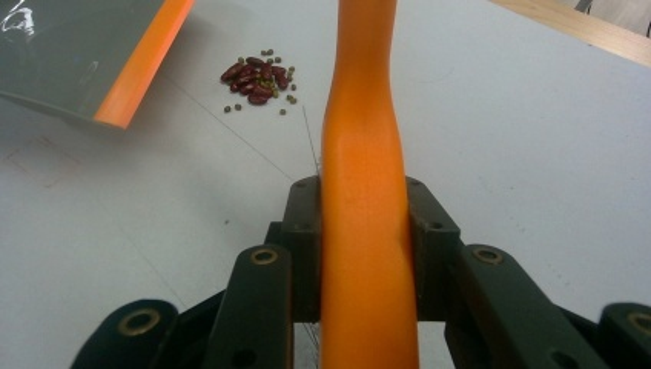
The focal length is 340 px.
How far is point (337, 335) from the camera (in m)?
0.07
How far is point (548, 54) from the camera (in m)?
0.30
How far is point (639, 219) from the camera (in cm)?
20.7
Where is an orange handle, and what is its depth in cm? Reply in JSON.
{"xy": [369, 337], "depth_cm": 7.2}
